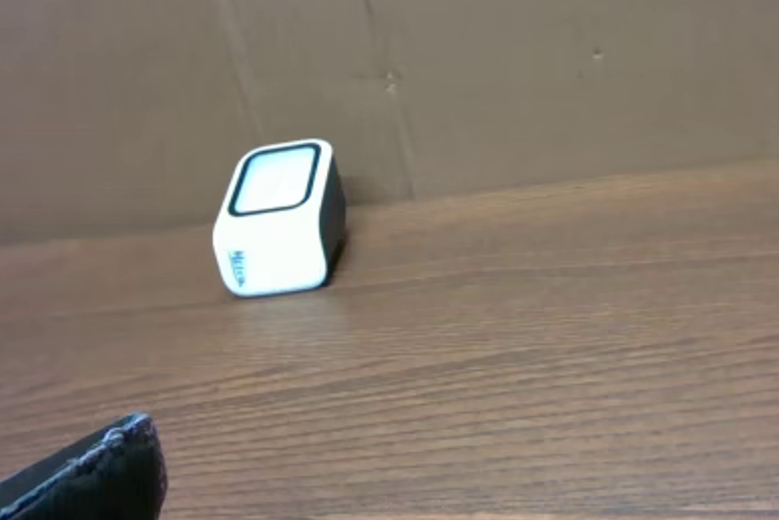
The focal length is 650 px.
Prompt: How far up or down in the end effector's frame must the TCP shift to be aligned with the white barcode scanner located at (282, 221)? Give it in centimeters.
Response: down: 14.9 cm

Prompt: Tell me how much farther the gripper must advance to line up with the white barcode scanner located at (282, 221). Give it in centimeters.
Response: roughly 39.0 cm

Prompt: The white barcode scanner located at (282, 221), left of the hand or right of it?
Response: left

